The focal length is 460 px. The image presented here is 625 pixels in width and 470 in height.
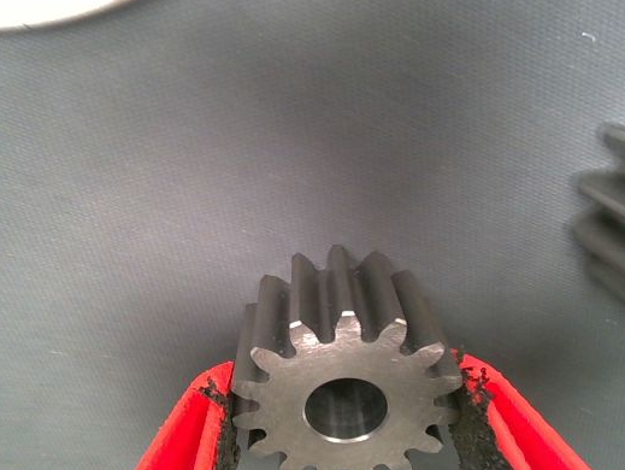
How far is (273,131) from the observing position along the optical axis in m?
0.085

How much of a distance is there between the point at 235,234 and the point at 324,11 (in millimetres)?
44

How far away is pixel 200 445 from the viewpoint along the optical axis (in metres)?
0.070

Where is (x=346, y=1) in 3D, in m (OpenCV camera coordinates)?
(0.005, -0.038, 0.076)

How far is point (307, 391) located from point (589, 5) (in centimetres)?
7.9

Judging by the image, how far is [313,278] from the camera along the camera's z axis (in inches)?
3.58

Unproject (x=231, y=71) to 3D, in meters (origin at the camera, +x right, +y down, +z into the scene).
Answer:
(-0.014, -0.028, 0.080)

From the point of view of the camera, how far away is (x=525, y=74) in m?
0.082

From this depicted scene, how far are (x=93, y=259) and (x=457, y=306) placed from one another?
0.261ft

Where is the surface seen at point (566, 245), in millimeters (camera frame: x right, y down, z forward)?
(53, 2, 97)

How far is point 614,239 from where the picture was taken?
0.274 feet

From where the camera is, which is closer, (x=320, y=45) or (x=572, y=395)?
(x=320, y=45)

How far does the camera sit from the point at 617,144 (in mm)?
83

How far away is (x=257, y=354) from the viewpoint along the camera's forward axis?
0.074 m

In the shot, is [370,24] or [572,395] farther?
[572,395]

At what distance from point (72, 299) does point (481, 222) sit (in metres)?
0.089

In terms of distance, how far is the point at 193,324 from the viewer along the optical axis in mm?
104

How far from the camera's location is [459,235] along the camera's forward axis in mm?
96

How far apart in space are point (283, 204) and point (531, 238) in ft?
0.170

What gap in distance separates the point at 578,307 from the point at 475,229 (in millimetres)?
33

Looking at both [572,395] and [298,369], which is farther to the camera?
[572,395]
